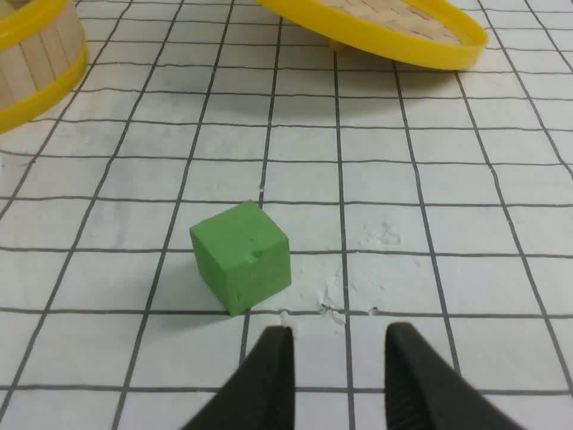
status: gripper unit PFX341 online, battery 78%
Question: Is it more than 100 cm from the camera to pixel <211, 72>? (yes/no)
Answer: no

Question: From the camera's point of view, how much farther is pixel <427, 98> than the green cube located at <240, 257>, in centimetres? Number only.
Answer: 16.5

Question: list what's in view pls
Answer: Green block, two yellow-rimmed objects, gridded white surface, dark gripper fingers

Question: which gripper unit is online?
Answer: Gripper unit PFX341 is online.

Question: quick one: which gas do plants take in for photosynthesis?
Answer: Carbon dioxide

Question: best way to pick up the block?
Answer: Grip two opposite side faces, then lift straight up

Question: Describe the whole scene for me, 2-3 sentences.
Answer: A green block sits on a white surface marked with a grid of dark lines. Two yellow-rimmed objects with tan insides are partly in view along the top edge, one at the left and one toward the right. Two dark gripper fingers reach in from the bottom of the frame.

